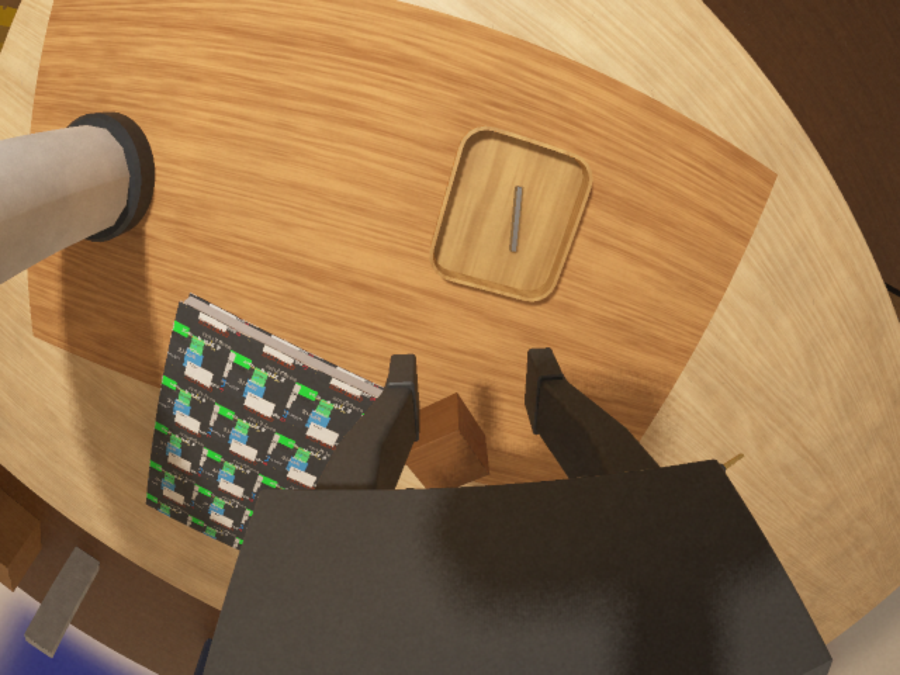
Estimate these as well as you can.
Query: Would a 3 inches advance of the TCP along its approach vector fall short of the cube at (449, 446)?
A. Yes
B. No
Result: A
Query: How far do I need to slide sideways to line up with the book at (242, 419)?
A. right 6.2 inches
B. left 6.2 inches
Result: B
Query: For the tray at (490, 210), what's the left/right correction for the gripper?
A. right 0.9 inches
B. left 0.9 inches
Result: A
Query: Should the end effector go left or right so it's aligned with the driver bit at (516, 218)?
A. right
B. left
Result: A
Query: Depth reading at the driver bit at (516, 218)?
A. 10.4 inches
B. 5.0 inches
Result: A
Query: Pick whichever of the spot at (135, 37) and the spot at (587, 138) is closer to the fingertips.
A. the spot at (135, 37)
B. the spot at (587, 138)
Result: B
